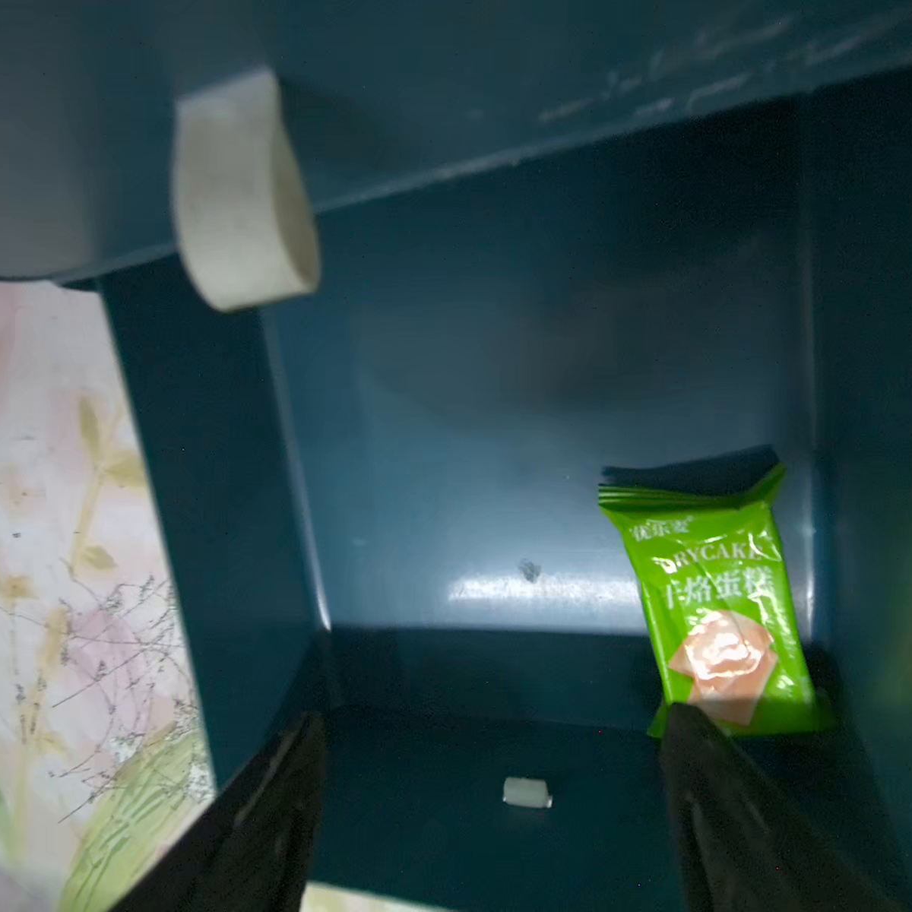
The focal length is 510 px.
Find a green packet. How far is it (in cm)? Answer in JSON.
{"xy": [705, 549], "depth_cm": 14.3}
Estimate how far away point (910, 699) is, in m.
0.108
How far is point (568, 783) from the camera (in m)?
0.158
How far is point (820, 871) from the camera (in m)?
0.062
